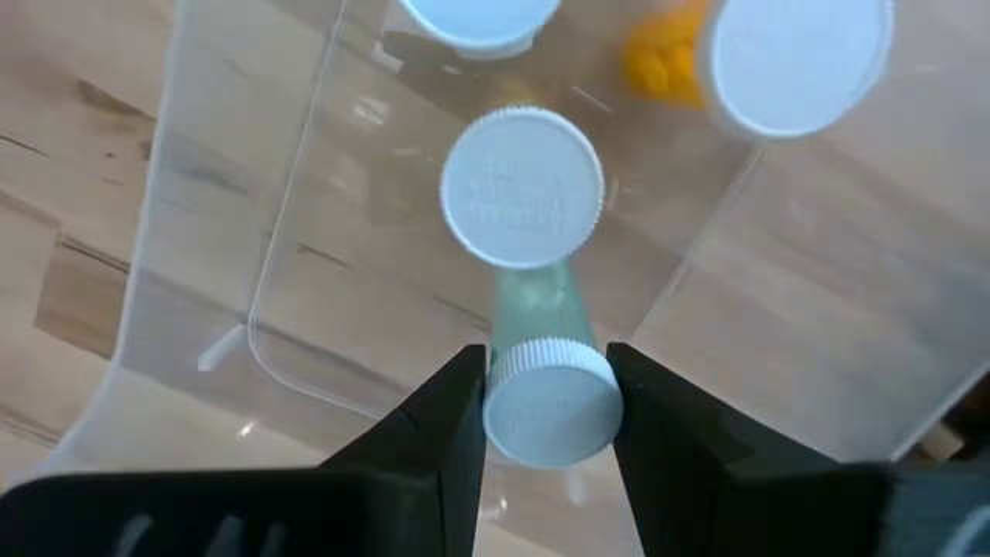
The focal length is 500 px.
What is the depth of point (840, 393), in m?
0.17
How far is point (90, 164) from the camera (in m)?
0.14
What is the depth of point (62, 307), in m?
0.16
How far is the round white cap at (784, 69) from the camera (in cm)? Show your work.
Real span ≈ 2.6 cm
Endpoints: (698, 69), (882, 69)
Span in pixels = 882 - 698 = 184 px
Depth = focal length × real span / span in pixels = 500 × 2.6 / 184 = 7.1 cm
